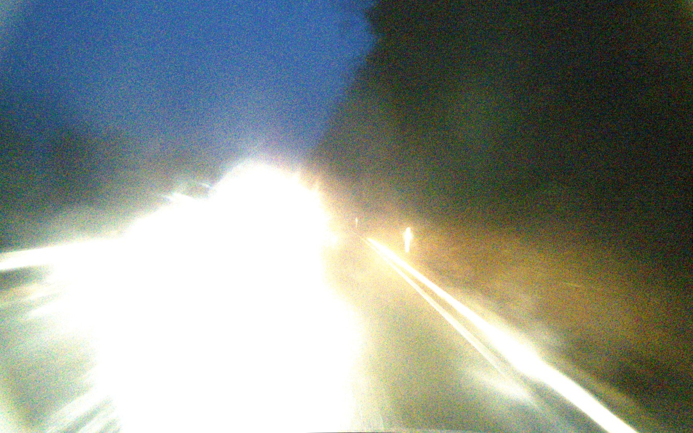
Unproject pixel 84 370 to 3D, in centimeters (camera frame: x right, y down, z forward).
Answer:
(-268, 150, 583)

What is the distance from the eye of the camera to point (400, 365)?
20.0 ft

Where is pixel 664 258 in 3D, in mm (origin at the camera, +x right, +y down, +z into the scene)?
(4312, 597, 8045)

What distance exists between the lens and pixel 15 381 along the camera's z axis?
5.46 metres

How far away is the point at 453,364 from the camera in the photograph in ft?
20.1

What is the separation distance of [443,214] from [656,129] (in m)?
18.5

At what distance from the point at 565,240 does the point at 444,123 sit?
24504 mm

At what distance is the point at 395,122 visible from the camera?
3889 centimetres

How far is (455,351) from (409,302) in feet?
12.0

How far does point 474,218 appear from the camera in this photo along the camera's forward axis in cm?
2611

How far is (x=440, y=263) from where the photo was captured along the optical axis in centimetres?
1773

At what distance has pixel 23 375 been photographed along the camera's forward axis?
220 inches

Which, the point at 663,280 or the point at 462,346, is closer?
the point at 462,346

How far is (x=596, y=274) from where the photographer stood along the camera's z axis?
355 inches

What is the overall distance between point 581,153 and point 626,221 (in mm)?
5119

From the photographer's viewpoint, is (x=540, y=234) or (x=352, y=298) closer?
(x=352, y=298)

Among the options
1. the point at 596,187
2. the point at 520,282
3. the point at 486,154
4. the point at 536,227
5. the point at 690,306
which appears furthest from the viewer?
the point at 486,154

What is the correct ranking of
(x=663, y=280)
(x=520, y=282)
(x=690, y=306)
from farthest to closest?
(x=520, y=282)
(x=663, y=280)
(x=690, y=306)

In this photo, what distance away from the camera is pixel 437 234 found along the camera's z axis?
28.0 m

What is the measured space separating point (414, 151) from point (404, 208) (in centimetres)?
828

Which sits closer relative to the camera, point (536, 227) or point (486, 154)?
point (536, 227)

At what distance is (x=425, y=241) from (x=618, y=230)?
17.1 meters

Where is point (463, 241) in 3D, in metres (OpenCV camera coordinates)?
(4.10, 1.01, 21.41)
